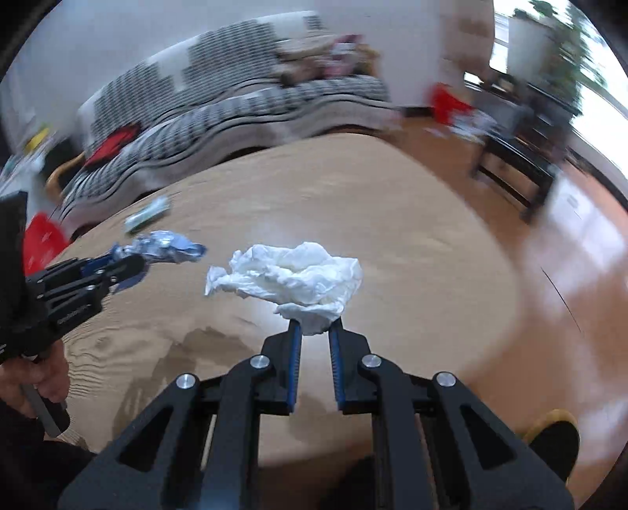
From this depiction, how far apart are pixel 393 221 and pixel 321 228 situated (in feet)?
0.307

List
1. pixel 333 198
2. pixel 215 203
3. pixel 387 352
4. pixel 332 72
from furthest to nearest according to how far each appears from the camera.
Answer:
pixel 332 72 > pixel 215 203 > pixel 333 198 > pixel 387 352

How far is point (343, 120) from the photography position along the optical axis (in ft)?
2.731

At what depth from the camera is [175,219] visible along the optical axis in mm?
371

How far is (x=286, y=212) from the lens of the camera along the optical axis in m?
0.334

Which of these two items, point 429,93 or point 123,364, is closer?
point 123,364

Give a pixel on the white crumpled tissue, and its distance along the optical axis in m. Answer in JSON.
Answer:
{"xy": [294, 278], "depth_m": 0.117}

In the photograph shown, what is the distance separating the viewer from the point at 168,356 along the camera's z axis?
21.2 centimetres

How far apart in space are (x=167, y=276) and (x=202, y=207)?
0.144m

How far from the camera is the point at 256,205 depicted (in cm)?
35.5

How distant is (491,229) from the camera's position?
2.738ft

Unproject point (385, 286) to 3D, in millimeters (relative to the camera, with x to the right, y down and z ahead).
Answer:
(72, 30, 240)

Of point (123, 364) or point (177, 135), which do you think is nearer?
point (123, 364)

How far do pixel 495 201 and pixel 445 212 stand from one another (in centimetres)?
98.4

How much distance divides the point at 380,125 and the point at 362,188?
0.727 m

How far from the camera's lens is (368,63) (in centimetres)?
76.0

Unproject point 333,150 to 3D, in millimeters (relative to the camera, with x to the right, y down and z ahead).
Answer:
(36, -208, 442)

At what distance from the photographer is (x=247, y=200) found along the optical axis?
369mm
